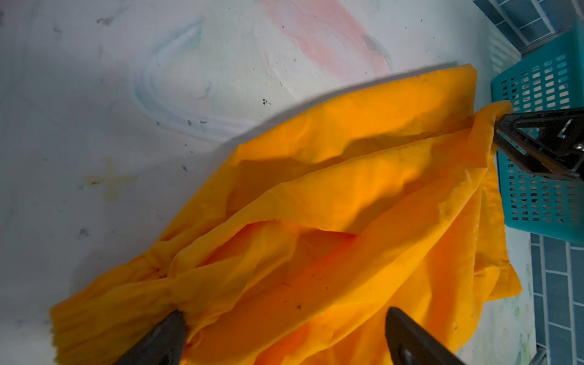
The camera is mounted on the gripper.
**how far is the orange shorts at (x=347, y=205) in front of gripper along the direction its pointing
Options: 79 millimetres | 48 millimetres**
79 millimetres

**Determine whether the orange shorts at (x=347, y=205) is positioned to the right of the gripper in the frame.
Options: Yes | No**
Yes

